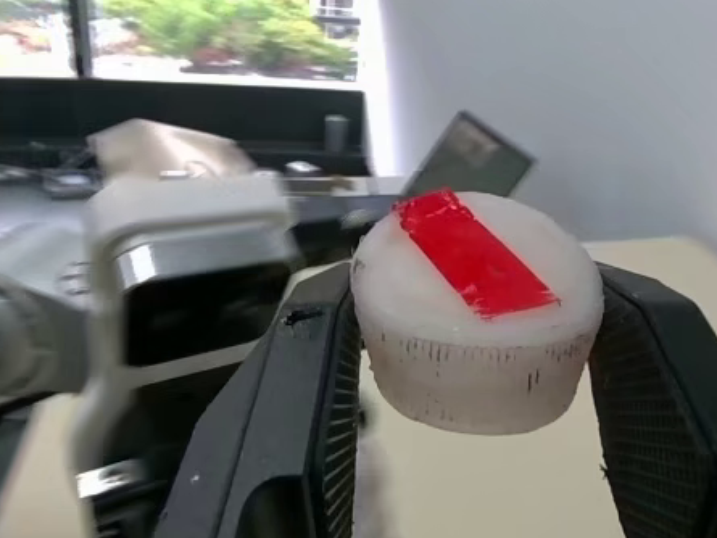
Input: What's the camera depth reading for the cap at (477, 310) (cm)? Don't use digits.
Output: eight centimetres
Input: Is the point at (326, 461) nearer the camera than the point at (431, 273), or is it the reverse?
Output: the point at (326, 461)
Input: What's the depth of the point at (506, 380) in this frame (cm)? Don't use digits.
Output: eight centimetres
